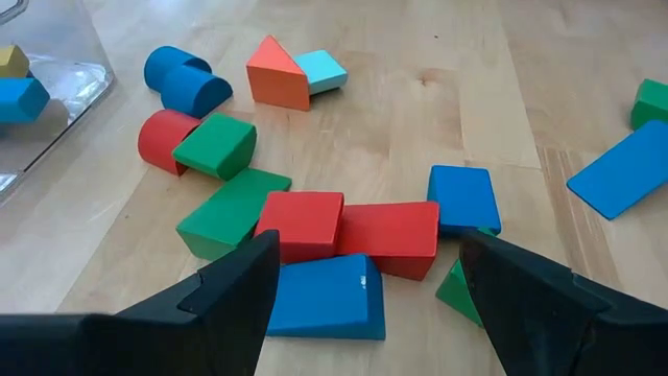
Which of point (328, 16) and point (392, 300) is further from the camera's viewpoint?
point (328, 16)

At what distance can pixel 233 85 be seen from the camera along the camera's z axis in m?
0.25

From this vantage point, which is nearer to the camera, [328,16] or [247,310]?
[247,310]

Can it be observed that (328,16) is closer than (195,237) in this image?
No

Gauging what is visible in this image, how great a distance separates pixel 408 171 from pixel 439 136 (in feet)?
0.13

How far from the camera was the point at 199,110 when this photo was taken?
22.1 cm

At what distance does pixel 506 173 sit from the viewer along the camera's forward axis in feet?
0.67

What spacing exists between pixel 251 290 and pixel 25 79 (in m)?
0.21

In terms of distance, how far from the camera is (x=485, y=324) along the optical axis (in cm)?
9.1

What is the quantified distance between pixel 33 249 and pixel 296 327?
14.0cm

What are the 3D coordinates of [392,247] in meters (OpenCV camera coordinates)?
(0.025, 0.024, 0.149)

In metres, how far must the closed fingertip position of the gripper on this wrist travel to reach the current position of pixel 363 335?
0.05

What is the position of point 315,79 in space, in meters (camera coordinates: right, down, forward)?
(-0.014, -0.075, 0.226)

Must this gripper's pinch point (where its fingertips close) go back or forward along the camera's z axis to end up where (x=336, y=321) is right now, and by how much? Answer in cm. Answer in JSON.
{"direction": "forward", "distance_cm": 2.1}

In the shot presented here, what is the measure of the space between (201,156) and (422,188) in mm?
123

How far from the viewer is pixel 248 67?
21.8 centimetres

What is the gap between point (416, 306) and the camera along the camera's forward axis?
15.3 cm

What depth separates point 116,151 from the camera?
0.21 metres

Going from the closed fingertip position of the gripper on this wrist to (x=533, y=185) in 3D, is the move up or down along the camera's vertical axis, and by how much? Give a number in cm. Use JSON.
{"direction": "up", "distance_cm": 2.3}

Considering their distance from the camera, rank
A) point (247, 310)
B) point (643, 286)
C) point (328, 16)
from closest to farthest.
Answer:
point (247, 310), point (643, 286), point (328, 16)

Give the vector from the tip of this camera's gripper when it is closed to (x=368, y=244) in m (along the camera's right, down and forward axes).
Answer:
(0.004, 0.005, 0.044)

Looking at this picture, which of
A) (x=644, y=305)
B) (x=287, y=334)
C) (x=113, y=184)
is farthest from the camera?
(x=113, y=184)

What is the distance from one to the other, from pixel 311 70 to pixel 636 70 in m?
0.27

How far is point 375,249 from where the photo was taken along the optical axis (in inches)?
5.96

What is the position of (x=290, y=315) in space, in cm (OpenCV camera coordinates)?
(-1.9, 5.0, 13.7)

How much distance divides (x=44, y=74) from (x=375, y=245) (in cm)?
21.8

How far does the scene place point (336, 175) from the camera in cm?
20.0
